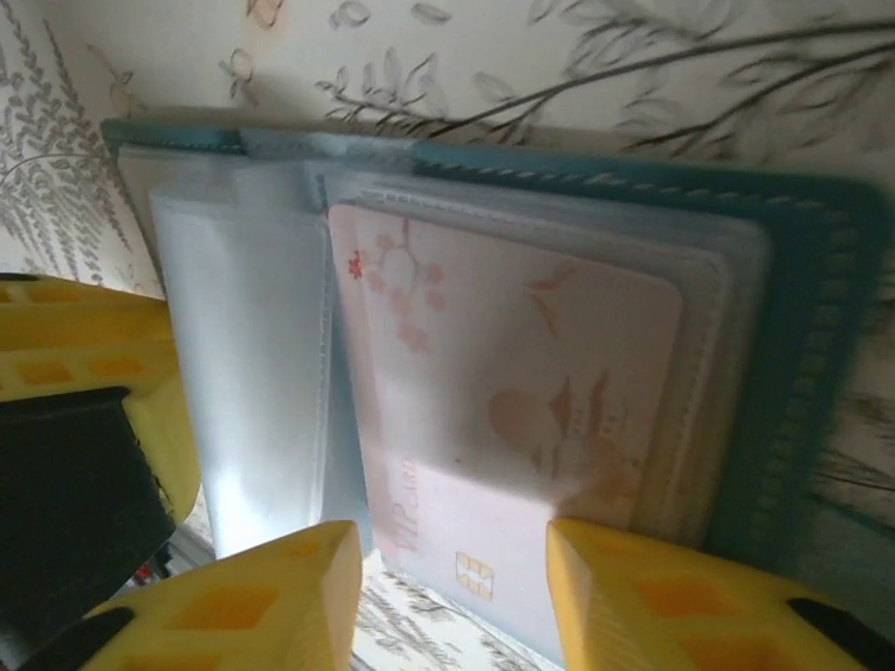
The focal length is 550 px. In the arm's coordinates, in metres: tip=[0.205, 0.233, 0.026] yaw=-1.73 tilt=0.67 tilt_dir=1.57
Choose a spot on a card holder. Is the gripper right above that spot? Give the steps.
Card holder: pixel (825, 322)
Where the gripper would land: (482, 516)
Gap right in the image ≈ 0.039 m
Gap up in the image ≈ 0.048 m
Image right, in the arm's axes = (cos(yaw), sin(yaw)) = (cos(-1.73), sin(-1.73)) = (-0.159, -0.987)
Image up, in the arm's axes = (-sin(yaw), cos(yaw)) = (0.987, -0.159)
Move = gap right * image right + gap up * image up = 0.039 * (-0.159, -0.987) + 0.048 * (0.987, -0.159) = (0.041, -0.046) m
New position = tip + move = (0.205, 0.233) + (0.041, -0.046) = (0.246, 0.187) m
Distance to move = sqrt(0.041^2 + (-0.046)^2) = 0.062 m
Lined up (within 0.02 m)? 0.062 >= 0.02, so no
